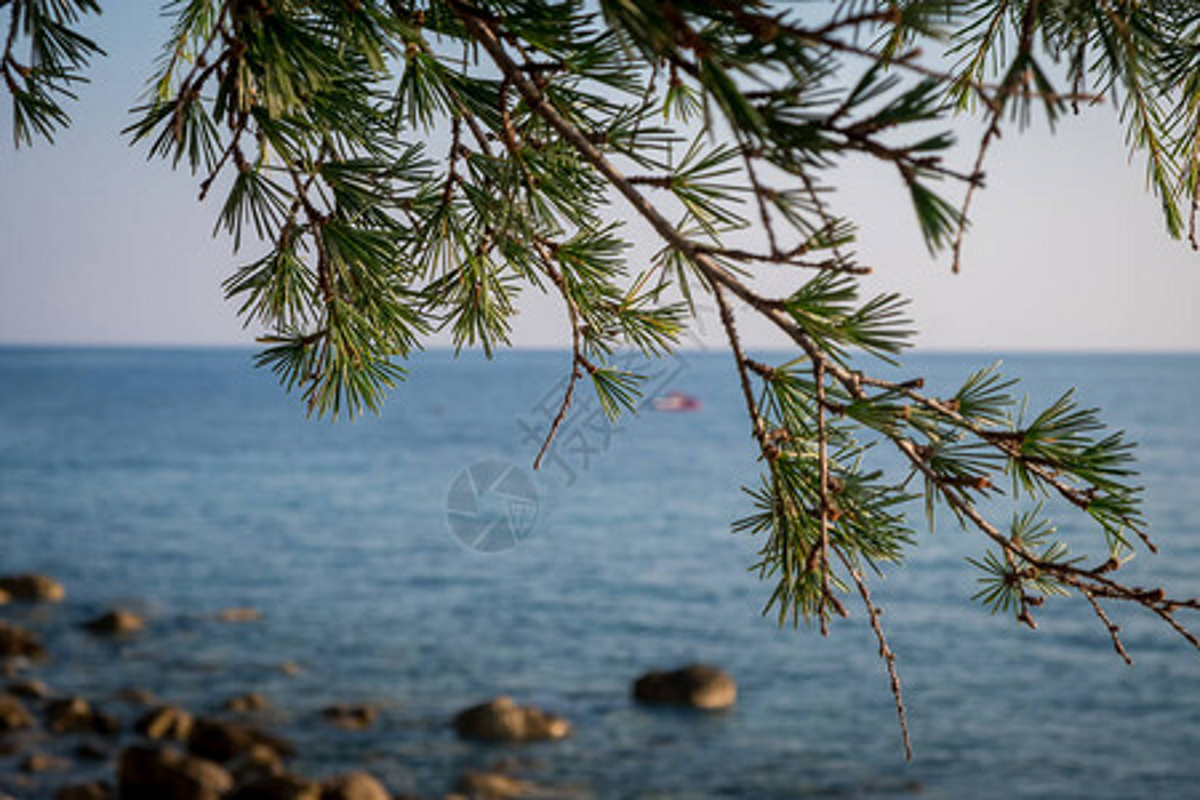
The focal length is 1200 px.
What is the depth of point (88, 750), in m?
10.391
